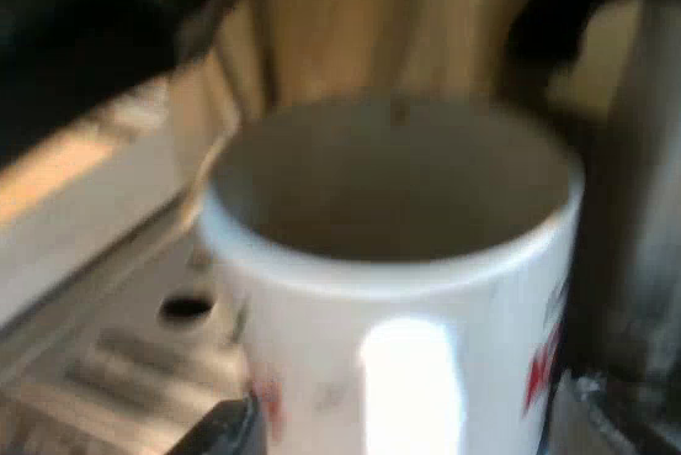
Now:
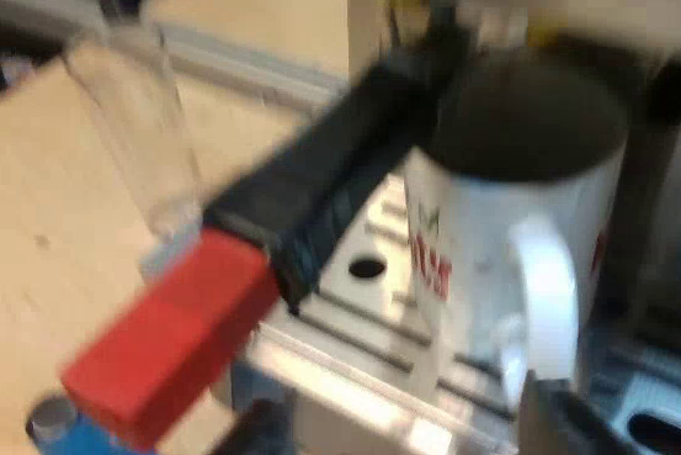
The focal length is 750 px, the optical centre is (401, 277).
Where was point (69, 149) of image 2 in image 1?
out of view
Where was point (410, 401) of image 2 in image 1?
out of view
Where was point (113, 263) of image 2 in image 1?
out of view
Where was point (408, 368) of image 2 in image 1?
hidden
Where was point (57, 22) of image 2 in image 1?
out of view
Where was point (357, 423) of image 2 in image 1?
out of view
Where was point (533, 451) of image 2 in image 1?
on the gripper
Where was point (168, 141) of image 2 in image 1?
out of view
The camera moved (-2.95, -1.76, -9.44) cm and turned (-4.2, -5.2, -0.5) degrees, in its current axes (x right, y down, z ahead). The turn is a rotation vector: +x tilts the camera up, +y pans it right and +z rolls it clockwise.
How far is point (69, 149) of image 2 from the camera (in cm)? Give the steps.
Match in image 1: out of view, so can't triangulate
Estimated depth ≈ 55.3 cm
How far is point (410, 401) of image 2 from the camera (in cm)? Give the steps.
Match in image 1: out of view, so can't triangulate
Estimated depth ≈ 31.6 cm
